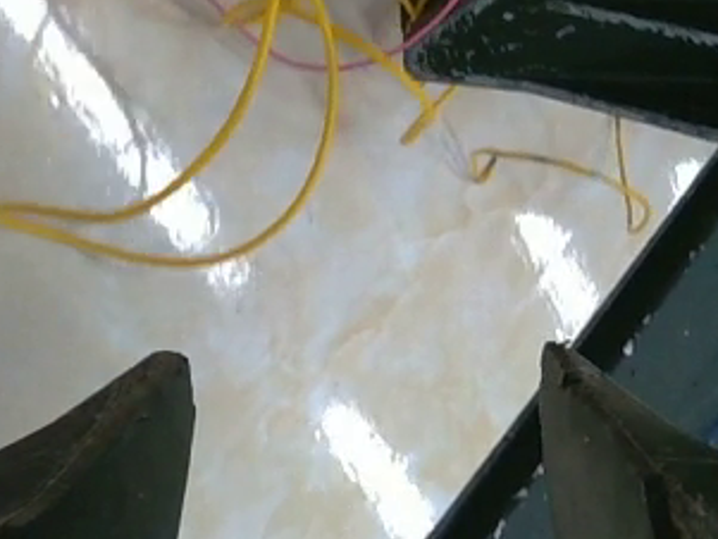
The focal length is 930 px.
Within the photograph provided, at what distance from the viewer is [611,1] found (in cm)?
18.6

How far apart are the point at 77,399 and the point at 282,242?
60 millimetres

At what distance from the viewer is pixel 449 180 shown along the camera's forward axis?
10.05 inches

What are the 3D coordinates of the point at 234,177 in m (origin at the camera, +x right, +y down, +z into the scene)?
(-0.028, -0.021, 0.213)

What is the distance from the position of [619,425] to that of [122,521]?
0.06 metres

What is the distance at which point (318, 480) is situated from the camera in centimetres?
23.8

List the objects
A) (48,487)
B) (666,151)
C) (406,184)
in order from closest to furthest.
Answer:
(48,487)
(406,184)
(666,151)

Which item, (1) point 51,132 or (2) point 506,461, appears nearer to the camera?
(1) point 51,132

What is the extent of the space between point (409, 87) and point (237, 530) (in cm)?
11.9

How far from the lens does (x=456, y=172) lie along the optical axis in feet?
0.84

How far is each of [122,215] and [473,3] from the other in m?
0.09

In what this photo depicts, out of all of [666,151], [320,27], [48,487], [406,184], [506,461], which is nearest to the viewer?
[48,487]

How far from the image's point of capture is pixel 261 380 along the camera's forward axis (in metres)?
0.22

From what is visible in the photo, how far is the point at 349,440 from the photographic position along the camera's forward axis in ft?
0.80

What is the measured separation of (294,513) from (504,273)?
92mm

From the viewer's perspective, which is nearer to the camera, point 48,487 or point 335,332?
point 48,487

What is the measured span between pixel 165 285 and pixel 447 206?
86 mm

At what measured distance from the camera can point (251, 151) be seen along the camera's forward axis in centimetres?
21.5

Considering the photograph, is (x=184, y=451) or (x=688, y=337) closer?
(x=184, y=451)

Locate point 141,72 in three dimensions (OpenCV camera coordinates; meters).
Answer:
(-0.046, -0.042, 0.196)

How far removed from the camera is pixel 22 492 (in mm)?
89

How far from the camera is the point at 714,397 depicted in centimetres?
34.6

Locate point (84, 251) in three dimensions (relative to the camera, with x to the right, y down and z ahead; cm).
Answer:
(-5.7, -0.4, 19.3)
